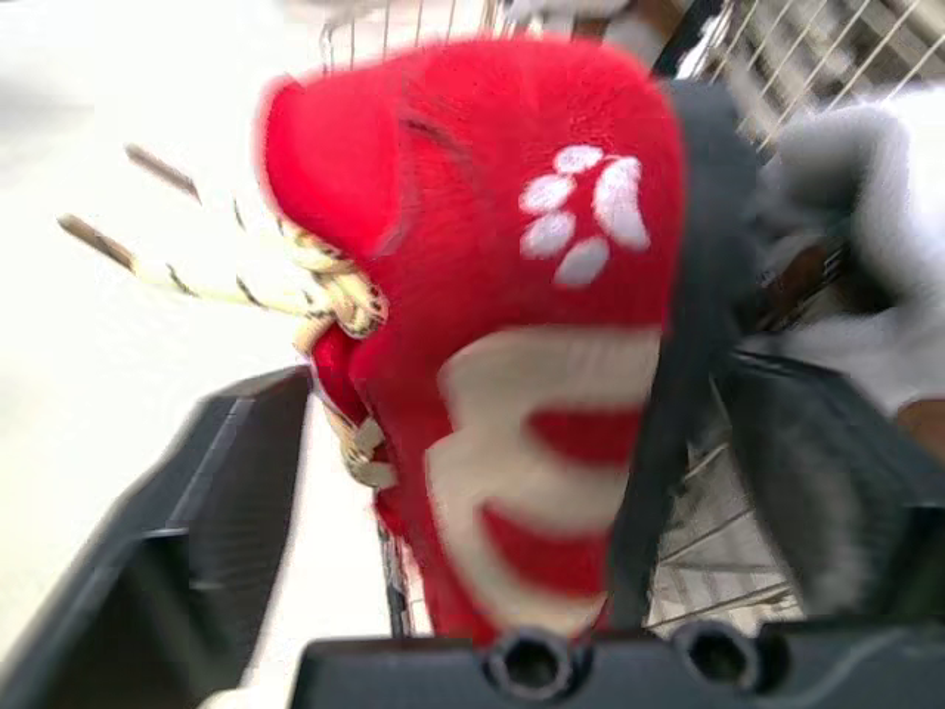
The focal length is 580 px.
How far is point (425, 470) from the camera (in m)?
0.096
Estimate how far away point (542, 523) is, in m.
0.097
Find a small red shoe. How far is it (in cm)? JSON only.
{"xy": [493, 183], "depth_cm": 7.4}
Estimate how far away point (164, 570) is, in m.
0.061
